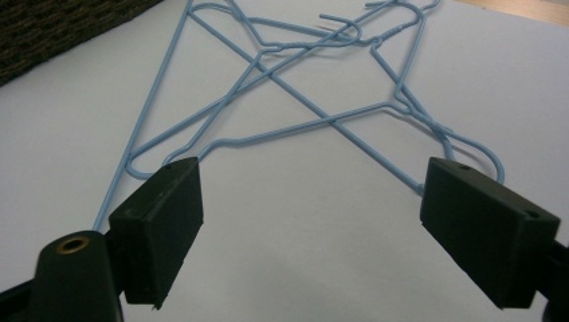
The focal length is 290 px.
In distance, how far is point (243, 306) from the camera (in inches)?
6.53

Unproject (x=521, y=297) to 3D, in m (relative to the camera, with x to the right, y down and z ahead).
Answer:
(0.056, 0.032, 0.068)

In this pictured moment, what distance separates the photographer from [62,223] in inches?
7.87

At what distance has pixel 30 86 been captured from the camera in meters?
0.28

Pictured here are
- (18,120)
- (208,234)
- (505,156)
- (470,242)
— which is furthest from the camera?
(18,120)

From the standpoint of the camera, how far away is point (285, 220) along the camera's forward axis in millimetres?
195

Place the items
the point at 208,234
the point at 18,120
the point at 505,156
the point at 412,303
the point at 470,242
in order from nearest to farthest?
1. the point at 470,242
2. the point at 412,303
3. the point at 208,234
4. the point at 505,156
5. the point at 18,120

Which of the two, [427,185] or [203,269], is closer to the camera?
[427,185]

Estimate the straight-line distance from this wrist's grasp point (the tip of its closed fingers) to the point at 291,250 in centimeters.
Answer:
8.7

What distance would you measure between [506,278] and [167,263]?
0.08 meters

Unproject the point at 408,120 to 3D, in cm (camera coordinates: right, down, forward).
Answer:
(10.3, -3.4, 24.1)

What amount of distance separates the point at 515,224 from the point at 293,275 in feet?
0.43

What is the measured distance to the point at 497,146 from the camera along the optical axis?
222 millimetres

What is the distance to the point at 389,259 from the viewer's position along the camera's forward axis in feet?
0.58

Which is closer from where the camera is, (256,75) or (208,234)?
(208,234)

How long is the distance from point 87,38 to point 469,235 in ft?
1.30

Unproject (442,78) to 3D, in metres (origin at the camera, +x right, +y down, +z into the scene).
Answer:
(0.146, -0.076, 0.268)

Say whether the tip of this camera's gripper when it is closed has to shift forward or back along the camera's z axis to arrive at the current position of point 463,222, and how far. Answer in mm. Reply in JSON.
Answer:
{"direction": "back", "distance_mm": 32}

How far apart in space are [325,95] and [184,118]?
125mm

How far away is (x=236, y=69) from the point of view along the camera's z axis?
0.29 metres

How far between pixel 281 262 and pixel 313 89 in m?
0.16

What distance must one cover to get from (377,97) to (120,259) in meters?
0.24

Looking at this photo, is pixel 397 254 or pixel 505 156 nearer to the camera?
pixel 397 254

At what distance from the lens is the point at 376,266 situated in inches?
6.91

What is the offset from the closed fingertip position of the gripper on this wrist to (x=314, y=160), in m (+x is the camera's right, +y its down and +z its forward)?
(0.014, -0.007, 0.109)

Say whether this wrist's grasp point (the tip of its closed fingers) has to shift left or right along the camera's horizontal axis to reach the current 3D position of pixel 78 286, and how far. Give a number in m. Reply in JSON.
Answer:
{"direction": "left", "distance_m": 0.045}

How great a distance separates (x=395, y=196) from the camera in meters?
0.20
